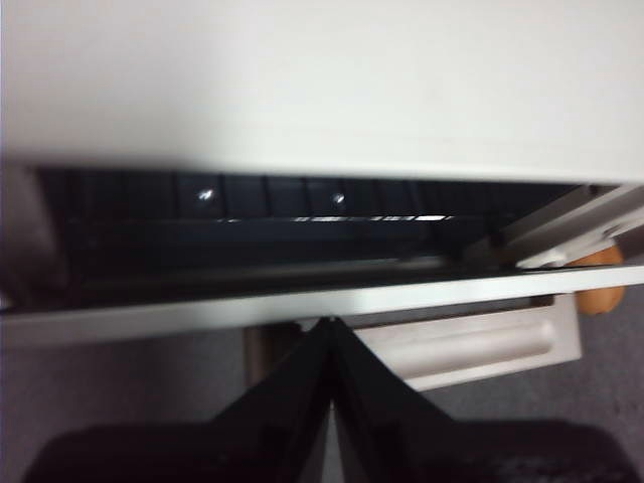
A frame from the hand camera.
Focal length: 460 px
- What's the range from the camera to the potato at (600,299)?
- 39.3 centimeters
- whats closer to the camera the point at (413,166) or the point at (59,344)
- The point at (59,344)
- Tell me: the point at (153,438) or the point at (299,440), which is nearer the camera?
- The point at (153,438)
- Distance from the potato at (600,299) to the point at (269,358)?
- 36.1 centimeters
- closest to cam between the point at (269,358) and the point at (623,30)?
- The point at (269,358)
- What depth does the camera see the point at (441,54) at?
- 15.1 centimeters
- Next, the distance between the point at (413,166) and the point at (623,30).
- 14.1 centimeters
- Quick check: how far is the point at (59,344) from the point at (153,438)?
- 6.7 centimeters
